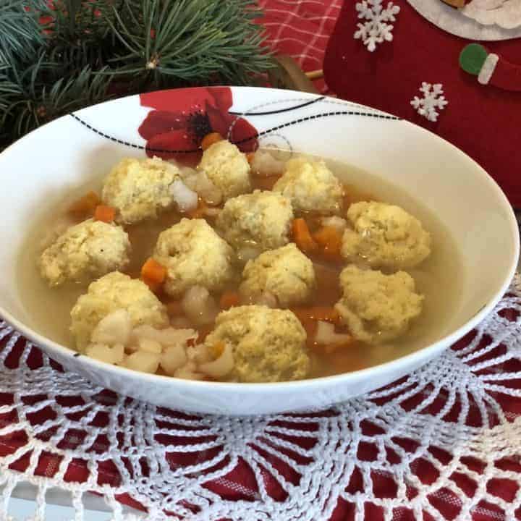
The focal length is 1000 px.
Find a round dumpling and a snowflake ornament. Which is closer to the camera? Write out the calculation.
Round dumpling: pixel (262, 344), depth: about 38.8 cm
Snowflake ornament: pixel (430, 101), depth: about 52.3 cm
Comparison: 38.8 < 52.3
Answer: round dumpling
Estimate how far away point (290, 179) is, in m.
0.484
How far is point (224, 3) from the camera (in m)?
0.540
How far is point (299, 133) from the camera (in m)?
0.524
